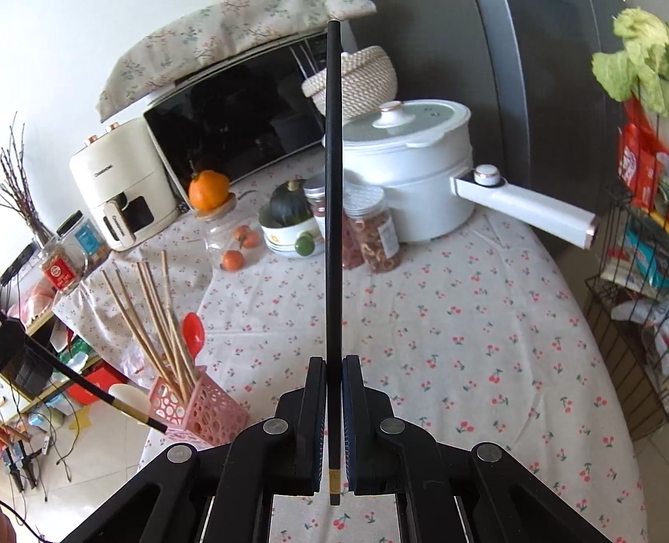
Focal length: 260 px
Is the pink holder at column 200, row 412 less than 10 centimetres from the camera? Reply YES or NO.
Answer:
NO
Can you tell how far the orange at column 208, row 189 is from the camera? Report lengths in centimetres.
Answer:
50.1
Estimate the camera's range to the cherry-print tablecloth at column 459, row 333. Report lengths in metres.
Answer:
0.345
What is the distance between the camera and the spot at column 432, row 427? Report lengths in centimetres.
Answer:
27.4
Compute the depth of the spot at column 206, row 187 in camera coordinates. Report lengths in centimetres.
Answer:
50.0
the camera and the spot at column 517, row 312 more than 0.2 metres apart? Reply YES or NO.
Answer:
YES
